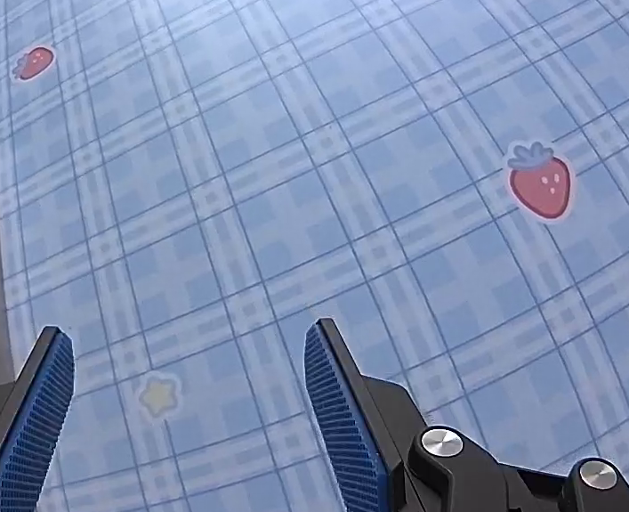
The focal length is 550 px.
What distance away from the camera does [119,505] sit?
0.181m

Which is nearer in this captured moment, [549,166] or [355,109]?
[549,166]

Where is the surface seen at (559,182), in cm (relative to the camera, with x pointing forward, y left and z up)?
(18.8, -9.2, 2.5)

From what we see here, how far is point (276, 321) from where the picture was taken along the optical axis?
0.195m

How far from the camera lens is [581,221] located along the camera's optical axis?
0.182 m

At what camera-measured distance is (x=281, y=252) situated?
203 mm

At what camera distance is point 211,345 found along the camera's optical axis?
19.6 cm

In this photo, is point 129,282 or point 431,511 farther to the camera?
point 129,282

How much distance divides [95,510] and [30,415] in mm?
123

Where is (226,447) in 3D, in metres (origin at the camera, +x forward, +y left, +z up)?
(0.183, 0.028, -0.067)

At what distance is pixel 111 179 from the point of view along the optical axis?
0.757 feet

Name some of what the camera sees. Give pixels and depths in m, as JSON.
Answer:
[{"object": "desk", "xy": [372, 150], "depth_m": 0.209}]

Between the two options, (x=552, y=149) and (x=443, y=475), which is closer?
(x=443, y=475)

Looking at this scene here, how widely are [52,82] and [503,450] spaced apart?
0.274 m

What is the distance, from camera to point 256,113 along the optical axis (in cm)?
22.6

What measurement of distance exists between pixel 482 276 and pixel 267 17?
0.506 feet

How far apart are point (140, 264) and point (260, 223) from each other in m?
0.052

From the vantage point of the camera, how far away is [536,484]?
0.083 m
